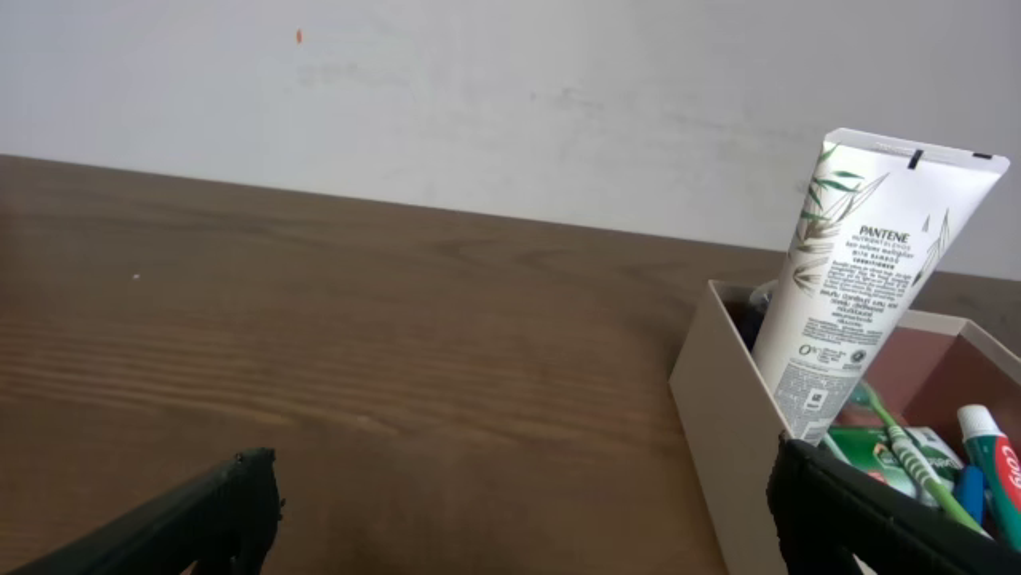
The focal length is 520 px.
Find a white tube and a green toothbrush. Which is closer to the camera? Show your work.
White tube: pixel (898, 190), depth ≈ 22.6 cm
Green toothbrush: pixel (913, 460), depth ≈ 30.6 cm
Compare the depths: 22.6 < 30.6
Answer: white tube
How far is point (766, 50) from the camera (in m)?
0.53
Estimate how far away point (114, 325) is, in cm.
36.0
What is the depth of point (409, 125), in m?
0.56
